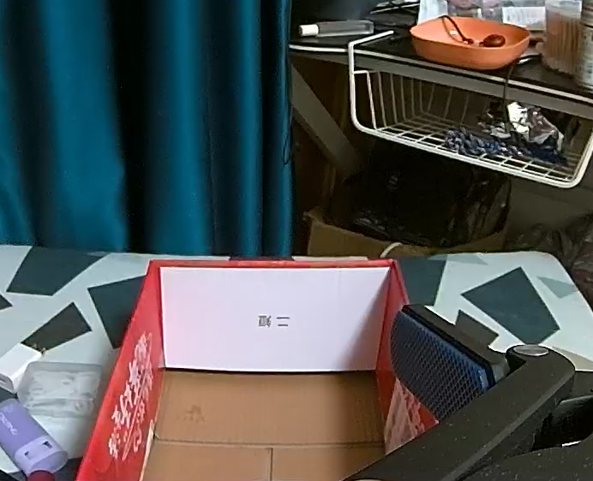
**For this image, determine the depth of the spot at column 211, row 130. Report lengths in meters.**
0.873 meters

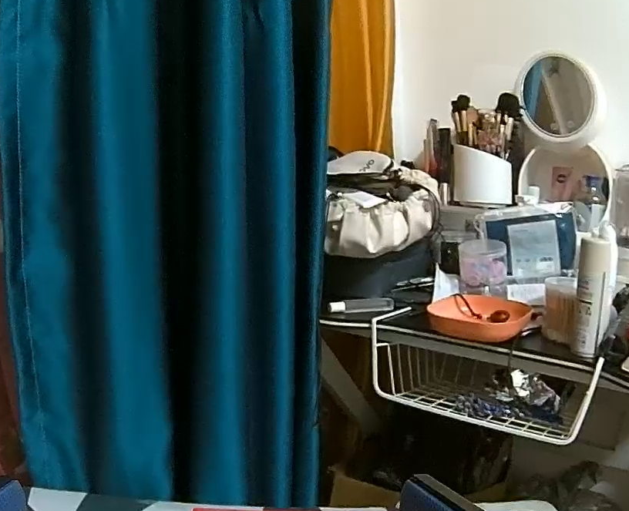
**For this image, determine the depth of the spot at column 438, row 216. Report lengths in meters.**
1.148 meters

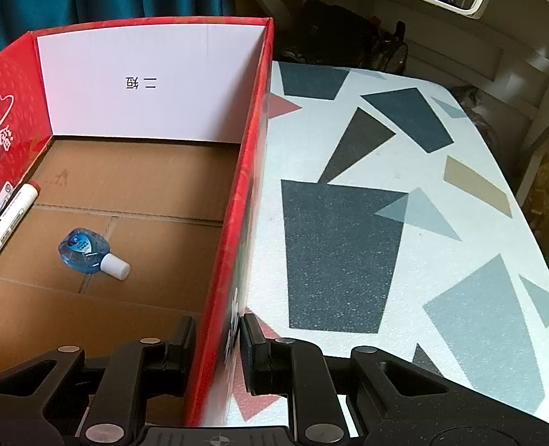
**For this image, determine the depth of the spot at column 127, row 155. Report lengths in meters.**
0.332 meters

